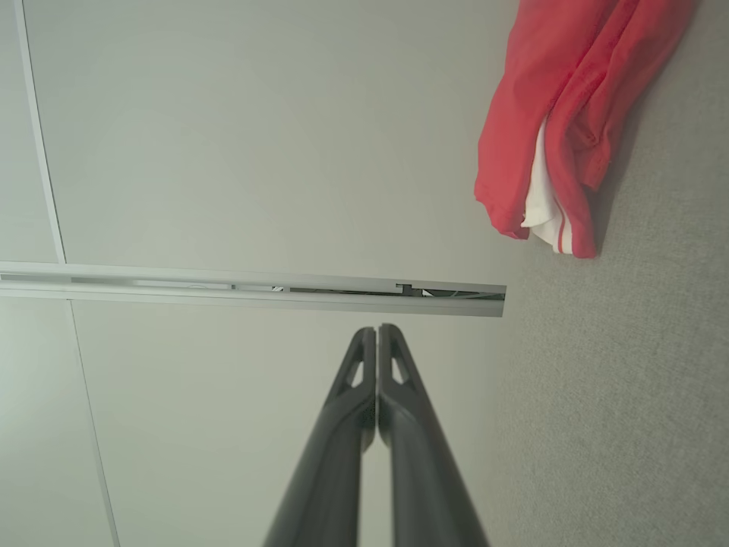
**At what distance from the camera does point (613, 61) appear?**
About 21.0 cm from the camera.

**distance from camera to point (647, 99)?**
It's 21.7 cm away.

**Could you estimate how far point (569, 347) is from the camera?**
29.6 cm.

